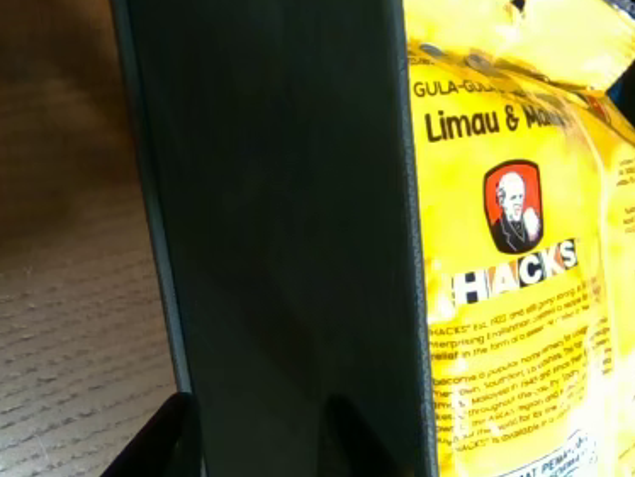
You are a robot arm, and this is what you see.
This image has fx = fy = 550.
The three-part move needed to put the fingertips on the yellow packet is 3 in to the right, 0 in up and 1 in forward.
